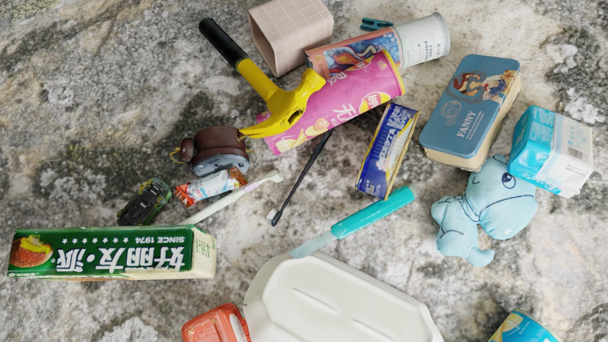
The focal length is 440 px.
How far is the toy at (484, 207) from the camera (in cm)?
60.6
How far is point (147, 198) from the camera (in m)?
0.631
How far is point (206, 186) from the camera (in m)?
0.626
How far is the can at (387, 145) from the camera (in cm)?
62.8
